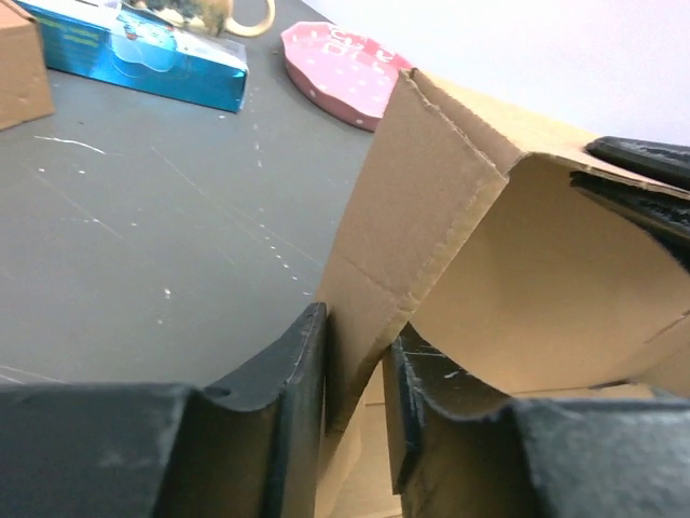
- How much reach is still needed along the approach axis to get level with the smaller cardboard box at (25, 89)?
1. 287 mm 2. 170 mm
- 2
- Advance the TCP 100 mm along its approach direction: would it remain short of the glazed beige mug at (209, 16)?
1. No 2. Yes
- 2
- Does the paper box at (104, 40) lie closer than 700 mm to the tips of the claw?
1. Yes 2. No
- 1
